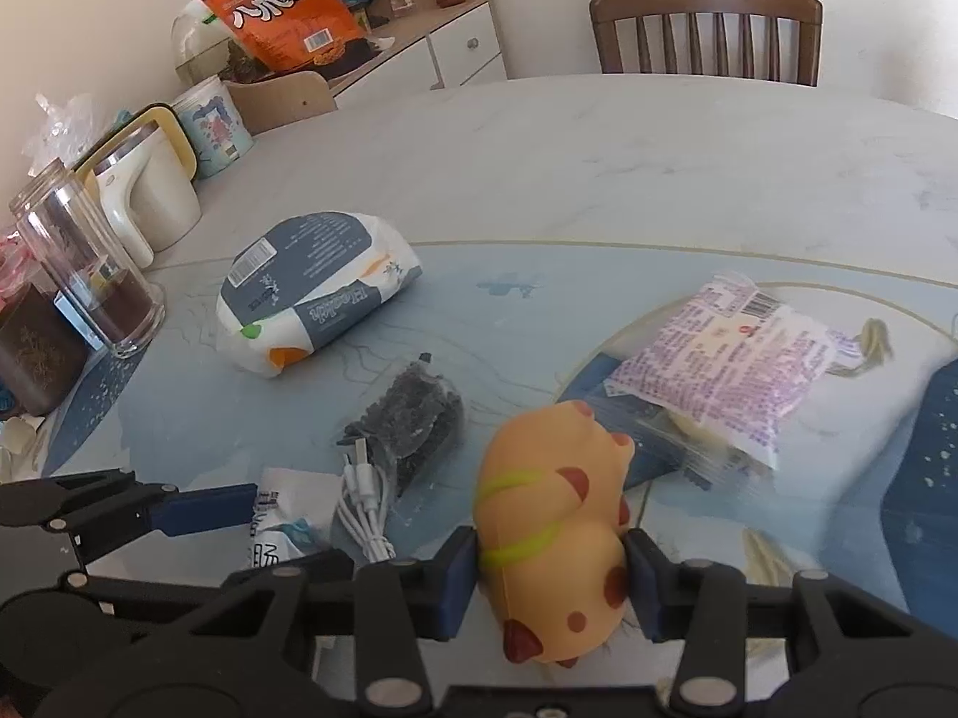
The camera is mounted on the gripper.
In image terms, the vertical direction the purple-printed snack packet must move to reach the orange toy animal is down.
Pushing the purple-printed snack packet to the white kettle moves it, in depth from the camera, farther
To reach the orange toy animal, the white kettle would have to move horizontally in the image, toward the right.
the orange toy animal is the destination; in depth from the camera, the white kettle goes closer
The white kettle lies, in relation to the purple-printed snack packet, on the left side of it in the image.
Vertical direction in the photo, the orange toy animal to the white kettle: up.
